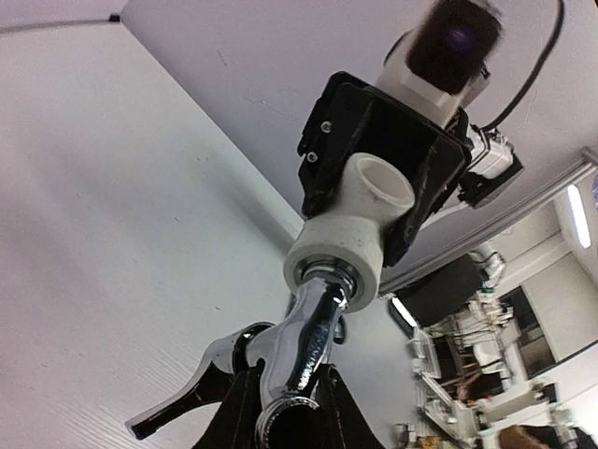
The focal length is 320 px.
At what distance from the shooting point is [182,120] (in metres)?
0.607

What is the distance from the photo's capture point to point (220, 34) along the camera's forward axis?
630 mm

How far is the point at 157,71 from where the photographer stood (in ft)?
2.049

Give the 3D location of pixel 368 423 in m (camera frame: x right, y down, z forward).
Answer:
(0.155, 0.407, 0.532)

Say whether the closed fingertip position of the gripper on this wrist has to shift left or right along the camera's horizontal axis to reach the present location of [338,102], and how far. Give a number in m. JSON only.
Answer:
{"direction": "right", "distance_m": 0.025}

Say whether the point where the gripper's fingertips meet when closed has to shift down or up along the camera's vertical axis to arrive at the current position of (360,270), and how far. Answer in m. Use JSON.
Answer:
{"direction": "up", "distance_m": 0.034}

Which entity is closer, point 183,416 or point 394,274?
point 183,416

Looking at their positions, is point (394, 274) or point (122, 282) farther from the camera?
point (394, 274)

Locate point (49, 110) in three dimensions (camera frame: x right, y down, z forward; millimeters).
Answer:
(-348, -156, 350)

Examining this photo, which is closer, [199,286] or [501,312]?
[199,286]

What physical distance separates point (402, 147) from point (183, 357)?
0.335 metres

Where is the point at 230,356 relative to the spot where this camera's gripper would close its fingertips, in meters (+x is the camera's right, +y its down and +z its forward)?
(-0.023, 0.000, 0.017)

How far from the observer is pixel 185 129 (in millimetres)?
599

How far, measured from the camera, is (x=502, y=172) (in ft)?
1.415

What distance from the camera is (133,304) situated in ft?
1.093

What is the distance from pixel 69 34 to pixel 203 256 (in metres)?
0.511

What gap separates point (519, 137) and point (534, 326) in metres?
5.594

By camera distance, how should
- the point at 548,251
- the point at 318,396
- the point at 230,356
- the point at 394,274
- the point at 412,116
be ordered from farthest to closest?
the point at 548,251
the point at 394,274
the point at 412,116
the point at 230,356
the point at 318,396

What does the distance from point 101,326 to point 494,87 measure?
0.826m

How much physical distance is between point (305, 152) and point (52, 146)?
1.170 ft

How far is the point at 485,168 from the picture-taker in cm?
39.6

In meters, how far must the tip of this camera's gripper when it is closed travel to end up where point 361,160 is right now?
0.089

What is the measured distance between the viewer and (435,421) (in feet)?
2.299

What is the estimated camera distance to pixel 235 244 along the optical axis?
542 mm

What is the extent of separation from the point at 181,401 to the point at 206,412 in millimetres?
263

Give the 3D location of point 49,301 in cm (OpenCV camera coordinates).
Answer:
(-24.6, 8.4, 25.1)

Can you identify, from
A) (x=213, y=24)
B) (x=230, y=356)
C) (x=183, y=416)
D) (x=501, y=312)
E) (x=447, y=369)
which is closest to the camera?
(x=230, y=356)
